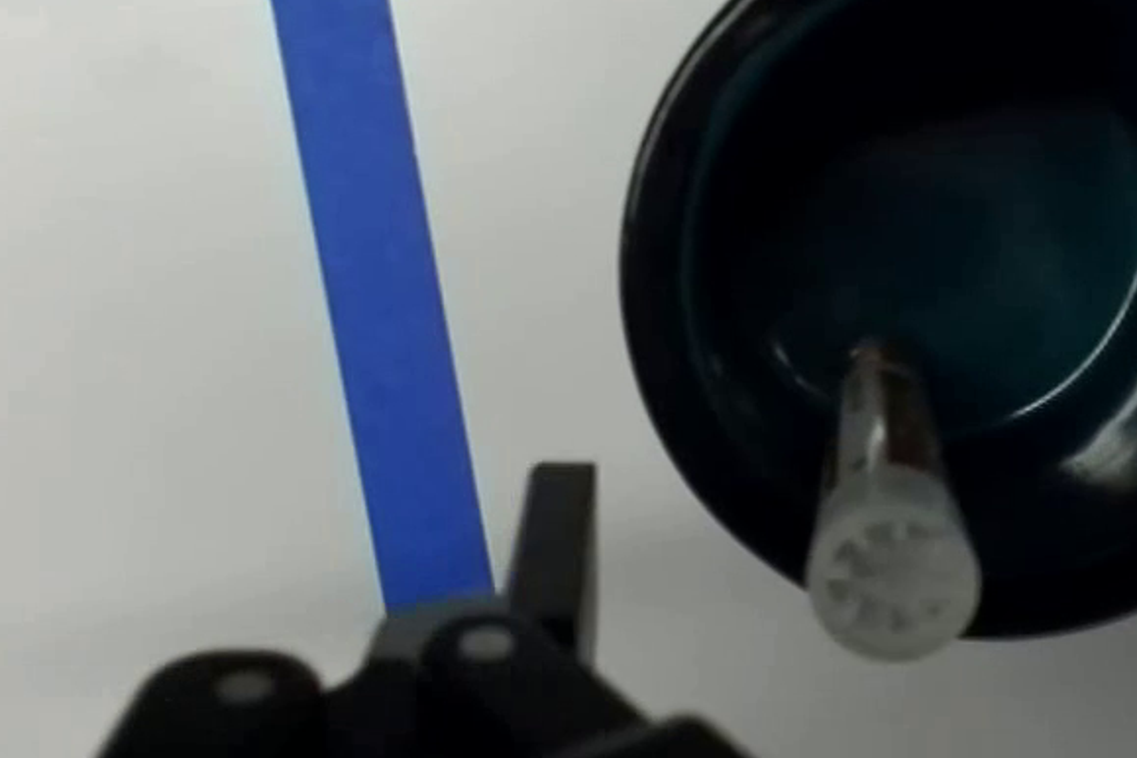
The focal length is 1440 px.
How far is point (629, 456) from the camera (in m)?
0.30
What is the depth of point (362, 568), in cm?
30.5
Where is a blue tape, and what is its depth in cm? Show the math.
Pixel: (413, 423)
Edge pixels: (298, 136), (408, 116)
Size in the image = √((408 - 298)² + (136 - 116)²) = 112 px
Actual size ≈ 2.3 cm
Depth = focal length × actual size / size in the image = 1440 × 2.3 / 112 = 29.6 cm
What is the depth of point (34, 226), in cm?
29.9
